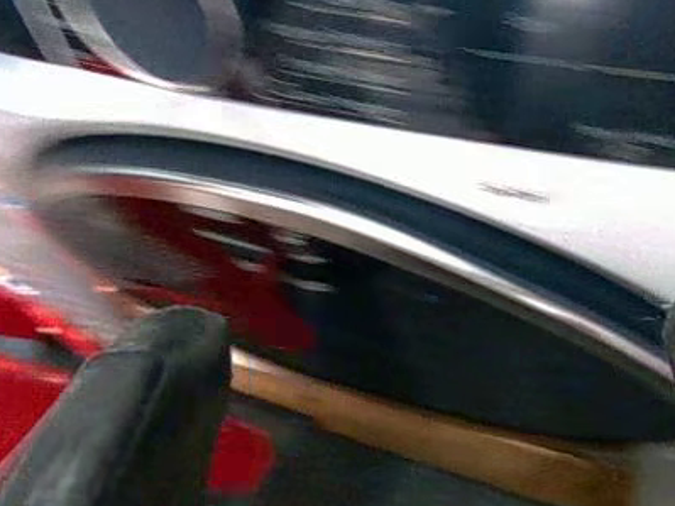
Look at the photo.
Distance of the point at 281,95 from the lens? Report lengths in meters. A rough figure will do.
0.21 meters

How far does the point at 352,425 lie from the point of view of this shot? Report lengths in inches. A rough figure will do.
25 inches

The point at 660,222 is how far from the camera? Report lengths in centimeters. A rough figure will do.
20 centimeters

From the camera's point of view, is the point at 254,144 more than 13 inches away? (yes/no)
no

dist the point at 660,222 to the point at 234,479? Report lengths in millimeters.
654 millimeters

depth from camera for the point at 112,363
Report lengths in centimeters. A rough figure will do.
7 centimeters

